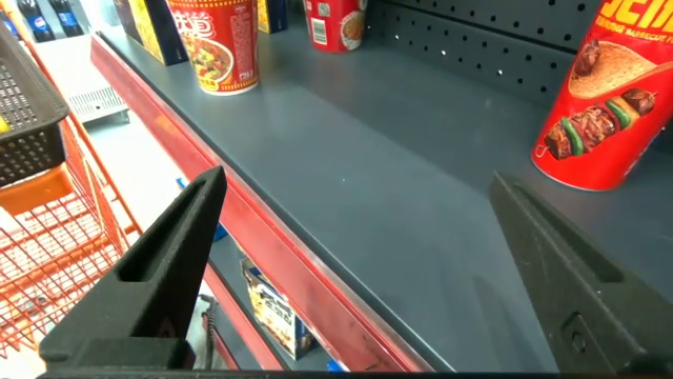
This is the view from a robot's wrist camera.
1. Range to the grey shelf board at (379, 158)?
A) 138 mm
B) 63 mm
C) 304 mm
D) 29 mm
C)
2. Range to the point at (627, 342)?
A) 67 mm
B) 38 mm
A)
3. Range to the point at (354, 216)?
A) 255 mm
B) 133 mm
A)
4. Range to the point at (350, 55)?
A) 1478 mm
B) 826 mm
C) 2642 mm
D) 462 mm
D)
